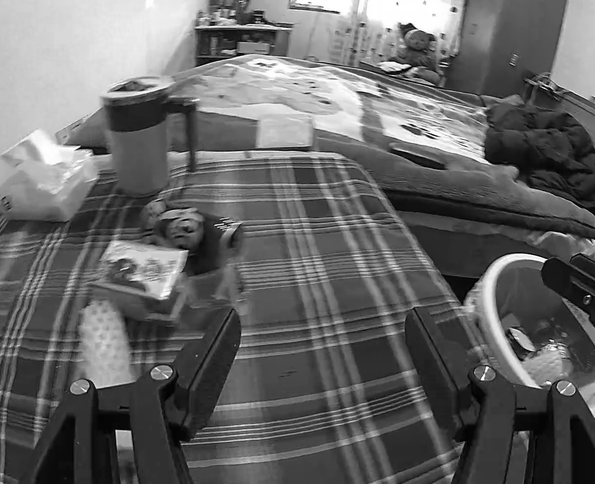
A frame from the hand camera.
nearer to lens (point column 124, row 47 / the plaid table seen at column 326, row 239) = plaid table seen at column 326, row 239
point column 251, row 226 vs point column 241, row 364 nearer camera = point column 241, row 364
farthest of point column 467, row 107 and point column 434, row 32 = point column 434, row 32
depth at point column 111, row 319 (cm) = 18.1
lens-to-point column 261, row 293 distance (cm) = 25.0
